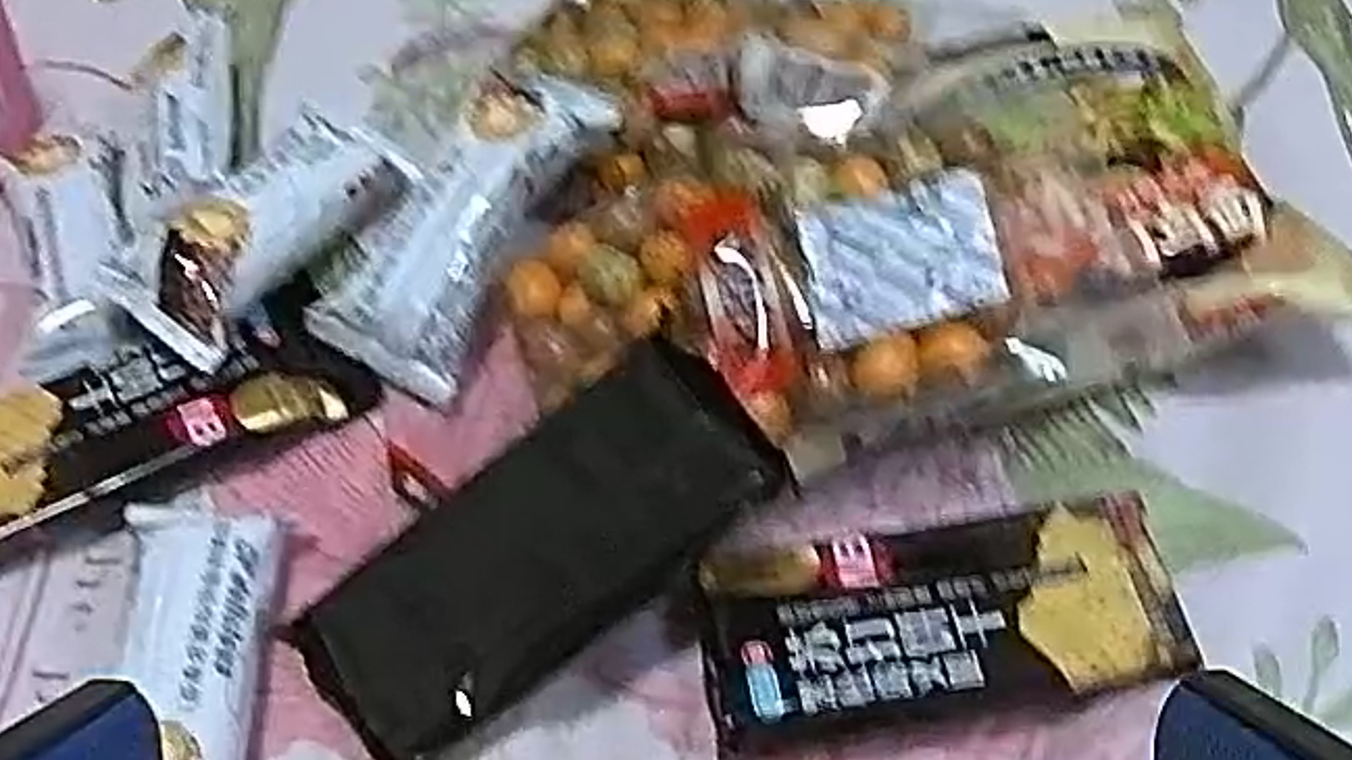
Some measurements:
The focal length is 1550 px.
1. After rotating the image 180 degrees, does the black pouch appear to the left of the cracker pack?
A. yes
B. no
B. no
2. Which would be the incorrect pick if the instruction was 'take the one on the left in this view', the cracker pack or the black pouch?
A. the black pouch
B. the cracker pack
B. the cracker pack
